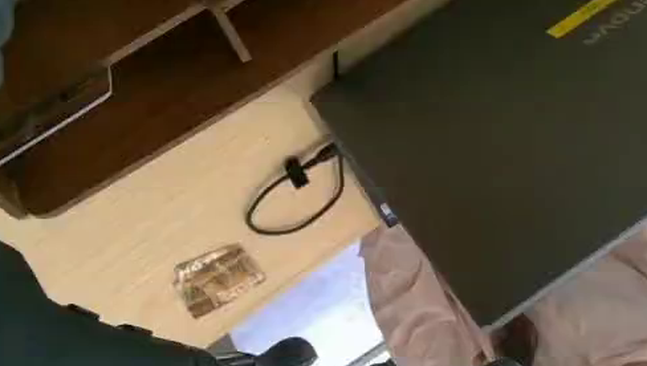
At what distance from the camera does the surface at 334,306 appear? 101.3 inches from the camera.
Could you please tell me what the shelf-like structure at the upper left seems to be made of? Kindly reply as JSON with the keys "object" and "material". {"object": "shelf-like structure", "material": "wood or a wood-like material"}
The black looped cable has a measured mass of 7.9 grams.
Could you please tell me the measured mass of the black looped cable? The black looped cable has a measured mass of 7.9 grams.
Can you tell if the surface at 537,155 is closer to the camera than the spot at 41,125? (yes/no) no
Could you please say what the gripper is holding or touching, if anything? Nothing that can be clearly seen.
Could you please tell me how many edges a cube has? Twelve edges.
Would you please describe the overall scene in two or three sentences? The view is tilted and shows a pale tabletop with a dark brown shelf-like structure at the upper left and a large dark laptop-like device at the right. A short black cable forms a loop near the device, and a small shiny brown and clear item lies on the table. Pinkish fabric is visible at the lower right, and dark parts that may belong to the gripper appear along the lower left edge.
Say the depth of the surface at 570,88. It's about 12.5 inches away.
